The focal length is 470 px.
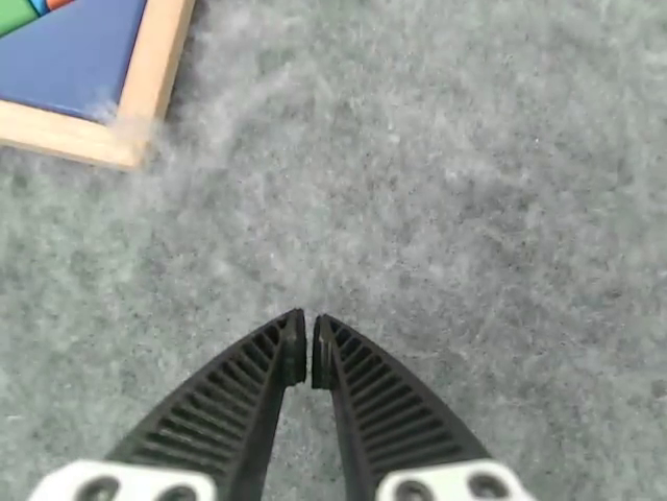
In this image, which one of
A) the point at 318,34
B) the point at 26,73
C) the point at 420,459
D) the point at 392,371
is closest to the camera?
the point at 420,459

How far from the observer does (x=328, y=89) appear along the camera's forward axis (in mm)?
142

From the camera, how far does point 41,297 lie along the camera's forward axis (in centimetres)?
12.7

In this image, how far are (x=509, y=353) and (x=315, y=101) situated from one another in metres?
0.095

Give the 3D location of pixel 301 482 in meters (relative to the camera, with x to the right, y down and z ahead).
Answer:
(-0.012, 0.064, 0.130)

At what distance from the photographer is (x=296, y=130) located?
14.0cm

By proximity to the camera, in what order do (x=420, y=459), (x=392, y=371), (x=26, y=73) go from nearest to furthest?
(x=420, y=459)
(x=392, y=371)
(x=26, y=73)

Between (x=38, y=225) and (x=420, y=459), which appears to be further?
(x=38, y=225)

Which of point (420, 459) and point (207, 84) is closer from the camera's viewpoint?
point (420, 459)

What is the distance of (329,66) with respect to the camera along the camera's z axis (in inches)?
5.62

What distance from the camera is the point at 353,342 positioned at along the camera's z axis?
0.113 metres

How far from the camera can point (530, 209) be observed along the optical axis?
0.146 meters

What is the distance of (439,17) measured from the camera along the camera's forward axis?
0.487 feet

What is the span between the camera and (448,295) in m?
0.140

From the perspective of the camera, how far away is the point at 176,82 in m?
0.137

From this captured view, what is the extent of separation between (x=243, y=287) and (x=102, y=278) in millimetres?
38

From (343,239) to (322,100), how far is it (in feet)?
0.139

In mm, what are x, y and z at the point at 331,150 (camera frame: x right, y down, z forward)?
(-4, -30, 141)

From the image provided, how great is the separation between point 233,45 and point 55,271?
0.267 ft

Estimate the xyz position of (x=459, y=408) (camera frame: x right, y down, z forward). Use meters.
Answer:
(0.034, 0.046, 0.137)

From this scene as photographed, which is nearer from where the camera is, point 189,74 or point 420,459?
point 420,459

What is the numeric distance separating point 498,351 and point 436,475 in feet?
0.244

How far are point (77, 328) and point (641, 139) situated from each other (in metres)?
0.179
